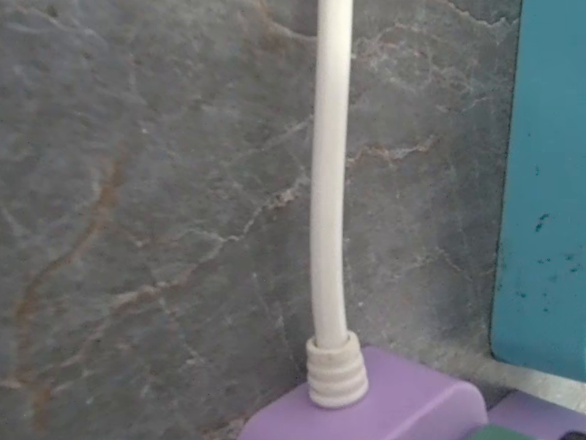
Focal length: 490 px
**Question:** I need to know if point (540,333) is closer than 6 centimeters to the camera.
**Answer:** no

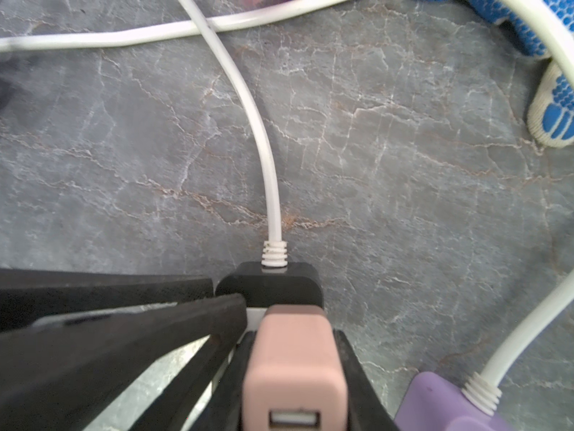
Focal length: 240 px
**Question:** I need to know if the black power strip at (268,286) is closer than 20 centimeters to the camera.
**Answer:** yes

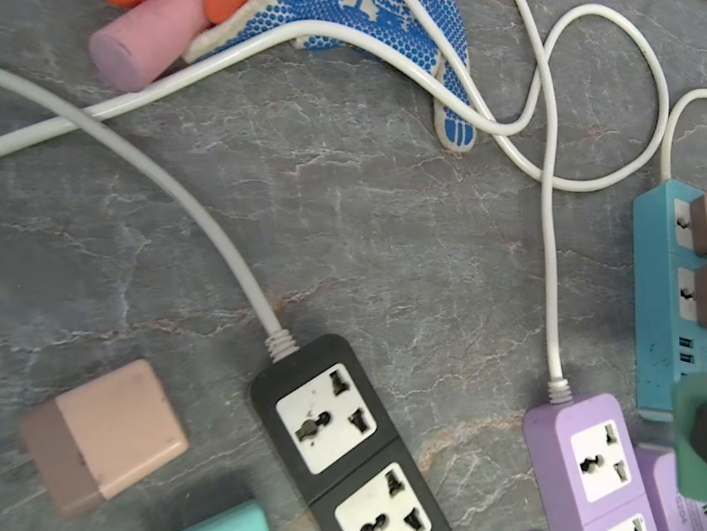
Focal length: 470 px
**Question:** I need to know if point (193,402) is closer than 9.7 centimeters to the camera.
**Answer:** no

